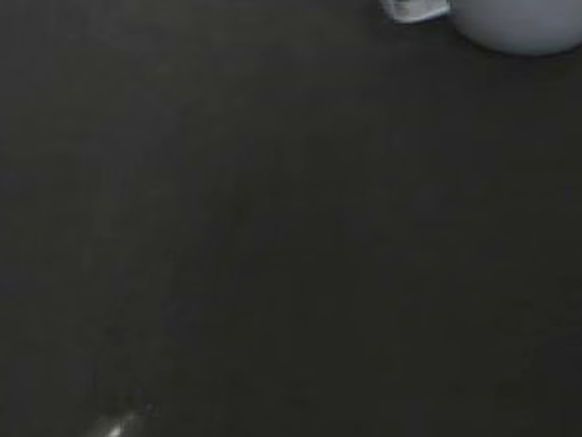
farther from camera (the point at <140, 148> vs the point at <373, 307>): The point at <140, 148>
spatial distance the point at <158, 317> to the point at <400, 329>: 9.1cm
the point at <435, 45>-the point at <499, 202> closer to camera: The point at <499, 202>
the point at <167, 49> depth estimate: 47.4cm
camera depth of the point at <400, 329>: 34.8cm
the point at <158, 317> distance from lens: 36.2cm
